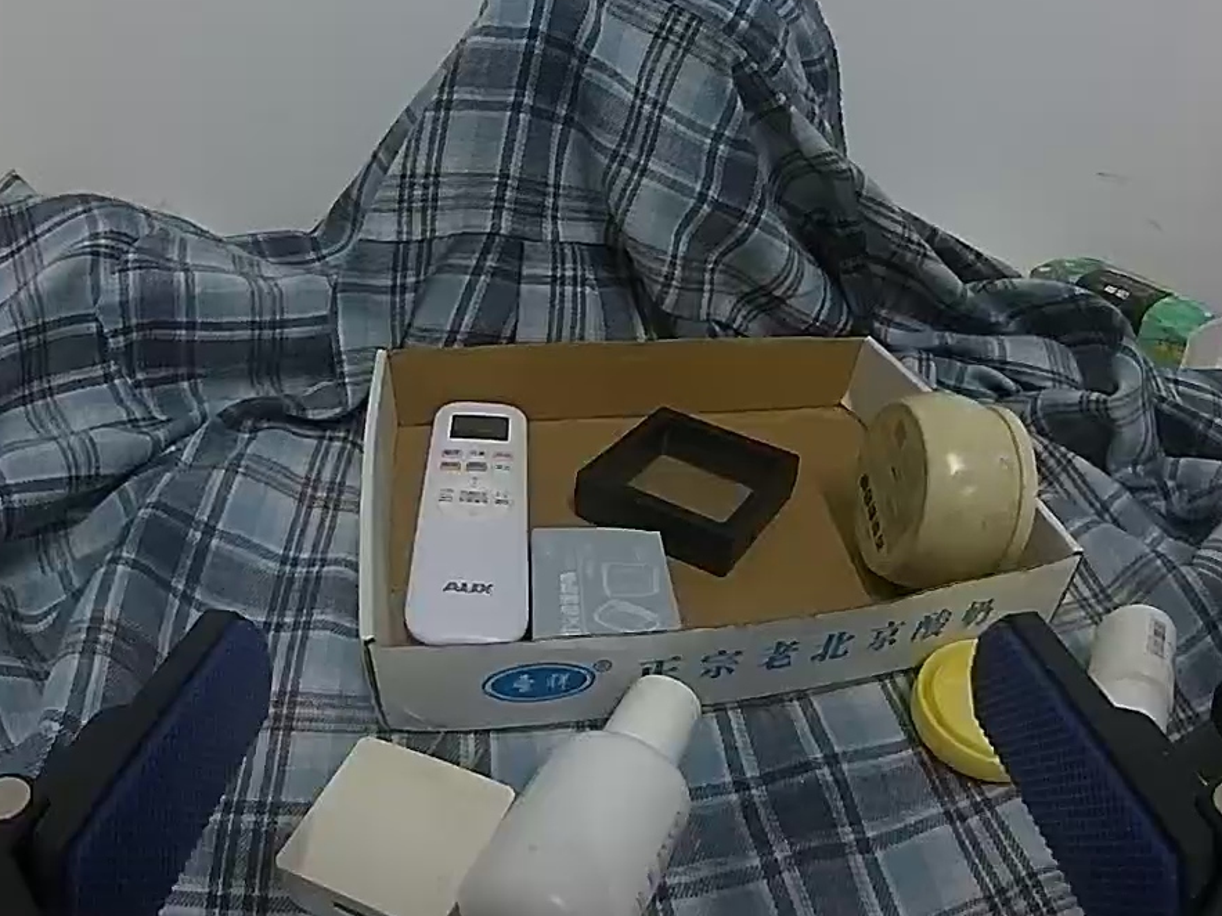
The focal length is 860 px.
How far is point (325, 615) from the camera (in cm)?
26.8
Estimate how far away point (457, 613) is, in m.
0.26
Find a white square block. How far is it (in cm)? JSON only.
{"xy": [392, 826], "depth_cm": 17.9}
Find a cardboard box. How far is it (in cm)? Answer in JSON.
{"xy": [763, 663], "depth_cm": 24.3}
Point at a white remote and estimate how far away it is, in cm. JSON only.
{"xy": [467, 522], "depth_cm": 29.9}
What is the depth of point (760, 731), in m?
0.24
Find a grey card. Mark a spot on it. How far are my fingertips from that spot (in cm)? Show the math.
Where the fingertips would meet: at (619, 594), depth ~ 13.1 cm
Grey card: at (602, 584), depth ~ 27.0 cm
Ahead = object depth - fingertip depth = 27.0 - 13.1 = 13.9 cm
Right of the fingertips ~ -0.6 cm
Down from the fingertips ~ 3.4 cm
Straight-line distance = sqrt(ahead**2 + right**2 + down**2) = sqrt(13.9**2 + (-0.6)**2 + 3.4**2) = 14.3 cm
